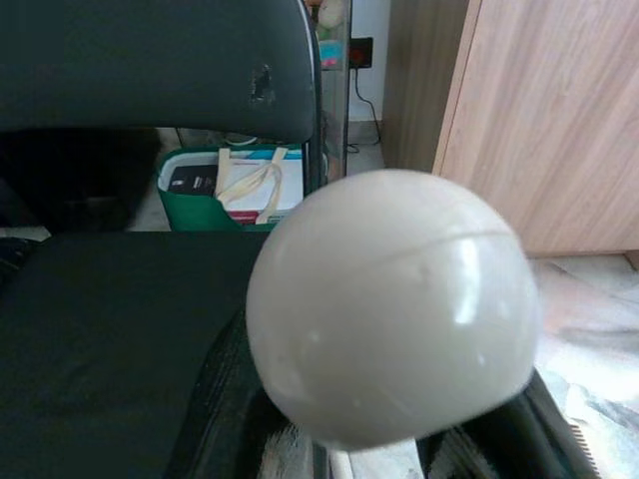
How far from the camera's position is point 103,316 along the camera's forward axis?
467mm

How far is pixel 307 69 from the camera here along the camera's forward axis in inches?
14.44

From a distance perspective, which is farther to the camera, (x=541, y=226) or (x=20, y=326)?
(x=541, y=226)

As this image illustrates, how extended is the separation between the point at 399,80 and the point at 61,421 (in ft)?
2.982

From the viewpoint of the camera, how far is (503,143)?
27.18 inches

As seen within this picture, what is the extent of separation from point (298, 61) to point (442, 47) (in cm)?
37.4

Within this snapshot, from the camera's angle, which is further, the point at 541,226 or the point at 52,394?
the point at 541,226

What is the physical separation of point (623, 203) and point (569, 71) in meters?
0.370

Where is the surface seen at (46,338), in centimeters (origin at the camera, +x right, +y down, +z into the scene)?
(-31.1, 10.7, 44.8)

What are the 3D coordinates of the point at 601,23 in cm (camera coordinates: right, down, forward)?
(37.7, -30.0, 54.5)

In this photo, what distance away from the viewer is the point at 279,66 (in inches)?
14.45

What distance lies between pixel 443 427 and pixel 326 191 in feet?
0.136

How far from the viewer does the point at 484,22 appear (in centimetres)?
53.5

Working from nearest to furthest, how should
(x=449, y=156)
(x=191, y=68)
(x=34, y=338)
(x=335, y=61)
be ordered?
1. (x=191, y=68)
2. (x=34, y=338)
3. (x=449, y=156)
4. (x=335, y=61)

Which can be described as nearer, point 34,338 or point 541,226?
point 34,338

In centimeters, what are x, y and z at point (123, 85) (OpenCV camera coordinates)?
(-19.1, -15.0, 37.9)

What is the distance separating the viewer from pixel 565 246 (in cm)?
91.3

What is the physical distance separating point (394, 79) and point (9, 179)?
2.876ft

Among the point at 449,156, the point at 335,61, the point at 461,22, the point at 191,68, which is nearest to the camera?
the point at 191,68

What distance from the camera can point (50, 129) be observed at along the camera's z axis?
0.400m

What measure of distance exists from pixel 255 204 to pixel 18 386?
0.508 meters

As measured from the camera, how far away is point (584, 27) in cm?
54.8

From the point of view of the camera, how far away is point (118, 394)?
0.402 meters
